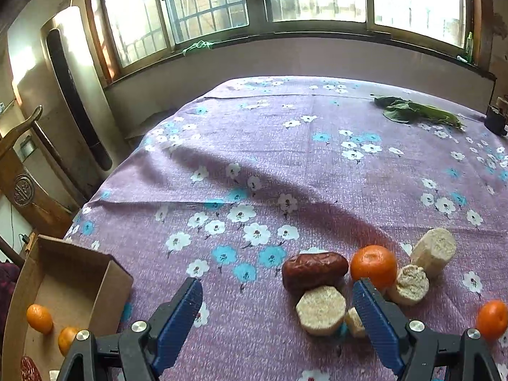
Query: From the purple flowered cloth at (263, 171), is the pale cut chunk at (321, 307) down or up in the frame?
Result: down
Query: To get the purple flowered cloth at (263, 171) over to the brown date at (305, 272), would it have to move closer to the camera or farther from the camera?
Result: closer
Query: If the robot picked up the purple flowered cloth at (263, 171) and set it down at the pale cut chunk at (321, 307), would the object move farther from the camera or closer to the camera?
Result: closer
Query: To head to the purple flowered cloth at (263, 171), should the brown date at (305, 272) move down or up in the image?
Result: up
